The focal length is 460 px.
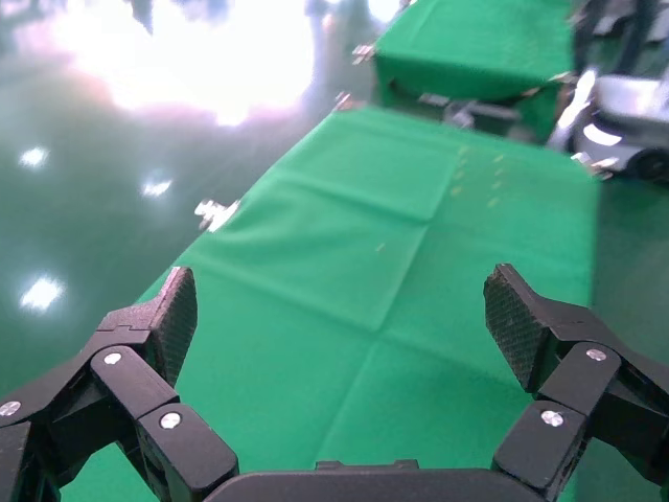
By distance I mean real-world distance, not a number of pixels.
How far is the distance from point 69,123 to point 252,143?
0.893 m

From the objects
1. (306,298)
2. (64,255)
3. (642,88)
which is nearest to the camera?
(306,298)

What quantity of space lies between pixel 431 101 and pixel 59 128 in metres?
1.742

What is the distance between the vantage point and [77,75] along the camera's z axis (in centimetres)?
248.3

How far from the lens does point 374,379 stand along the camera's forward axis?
22.76 inches

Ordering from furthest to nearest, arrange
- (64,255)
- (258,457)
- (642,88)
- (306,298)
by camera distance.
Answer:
(642,88), (64,255), (306,298), (258,457)

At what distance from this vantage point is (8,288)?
145.3cm

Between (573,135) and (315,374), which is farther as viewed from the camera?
(573,135)

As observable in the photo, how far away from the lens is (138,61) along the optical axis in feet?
8.878

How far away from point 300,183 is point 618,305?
1.283 m

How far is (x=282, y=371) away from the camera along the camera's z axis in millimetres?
567

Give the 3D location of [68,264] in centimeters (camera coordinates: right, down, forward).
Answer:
(-94.7, 4.6, 156.3)

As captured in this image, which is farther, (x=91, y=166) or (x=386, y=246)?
(x=91, y=166)

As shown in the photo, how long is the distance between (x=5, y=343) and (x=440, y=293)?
1331 millimetres

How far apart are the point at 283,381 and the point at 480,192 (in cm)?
54.5

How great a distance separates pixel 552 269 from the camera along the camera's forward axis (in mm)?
747

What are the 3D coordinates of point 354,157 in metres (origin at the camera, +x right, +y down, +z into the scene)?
(0.040, -0.191, 0.936)

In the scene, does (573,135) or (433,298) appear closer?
(433,298)

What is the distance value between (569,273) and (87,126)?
221.9 centimetres

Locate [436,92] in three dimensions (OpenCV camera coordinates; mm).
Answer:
(325, -510, 1484)

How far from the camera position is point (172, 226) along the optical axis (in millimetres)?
1762

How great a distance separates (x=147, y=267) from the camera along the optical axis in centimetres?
160.5

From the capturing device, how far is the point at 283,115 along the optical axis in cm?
244.9
